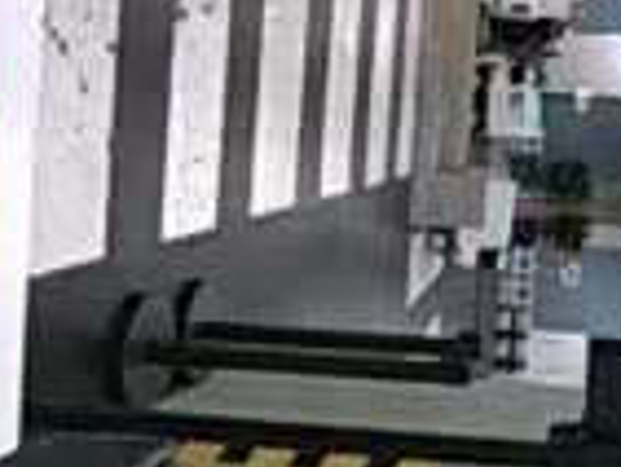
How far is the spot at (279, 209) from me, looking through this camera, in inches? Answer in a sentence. Looking through the camera, the spot at (279, 209) is about 149.7in away.
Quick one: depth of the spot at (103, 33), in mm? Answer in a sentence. The range from the camera to the spot at (103, 33) is 2346mm.
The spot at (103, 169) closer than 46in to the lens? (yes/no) No.
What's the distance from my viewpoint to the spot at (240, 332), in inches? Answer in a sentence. Looking through the camera, the spot at (240, 332) is about 109.5in away.
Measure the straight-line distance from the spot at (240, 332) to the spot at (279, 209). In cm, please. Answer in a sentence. The spot at (240, 332) and the spot at (279, 209) are 108.9cm apart.
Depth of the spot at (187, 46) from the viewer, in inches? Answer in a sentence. Relative to the camera, the spot at (187, 46) sits at a depth of 110.2in.
